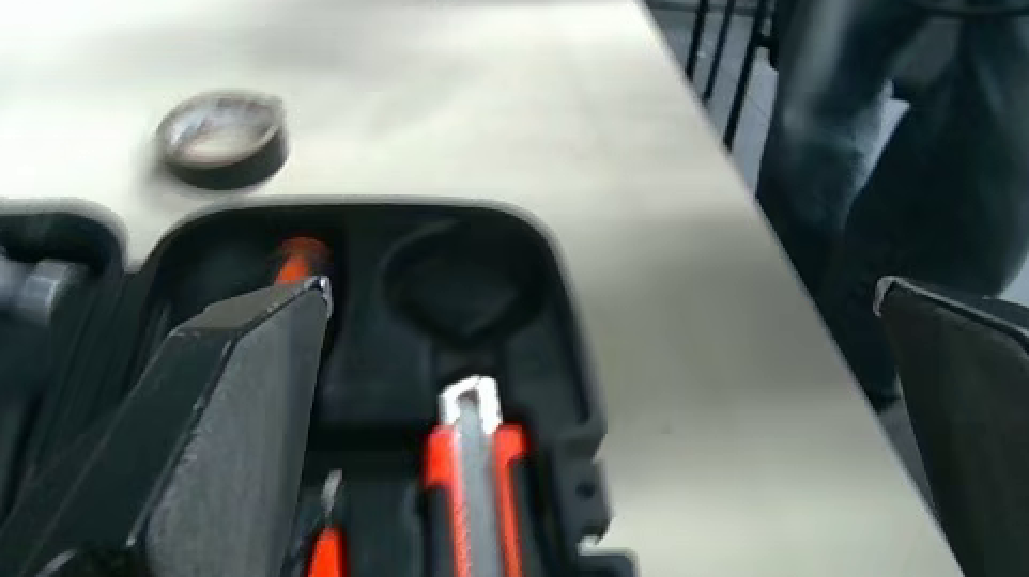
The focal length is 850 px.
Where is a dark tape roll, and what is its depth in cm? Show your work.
Pixel: (223, 139)
Edges: (157, 141), (285, 141)
Size in the image = 285 - 157 = 128 px
Physical size ~ 5.3 cm
Depth = focal length * physical size / size in the image = 850 * 5.3 / 128 = 35.2 cm
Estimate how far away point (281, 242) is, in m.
0.296
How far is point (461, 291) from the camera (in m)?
0.284
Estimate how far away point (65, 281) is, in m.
0.268
